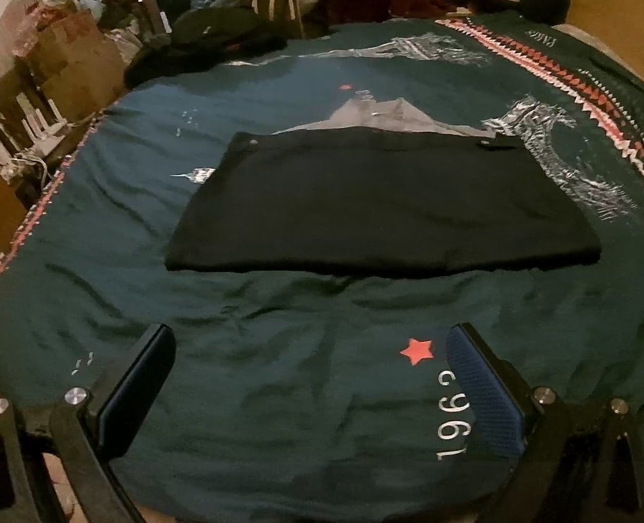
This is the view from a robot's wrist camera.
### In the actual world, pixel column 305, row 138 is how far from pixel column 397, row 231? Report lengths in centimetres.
Roughly 22.5 cm in a straight line.

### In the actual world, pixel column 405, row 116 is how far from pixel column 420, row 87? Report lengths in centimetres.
Roughly 15.1 cm in a straight line.

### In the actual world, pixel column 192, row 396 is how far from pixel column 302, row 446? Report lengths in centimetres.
Roughly 11.0 cm in a straight line.

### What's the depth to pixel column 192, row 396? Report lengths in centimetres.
Approximately 25.7 cm.

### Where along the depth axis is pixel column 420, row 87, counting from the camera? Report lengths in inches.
Roughly 22.9 in from the viewpoint.

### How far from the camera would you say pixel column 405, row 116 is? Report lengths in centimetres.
About 50.6 cm.

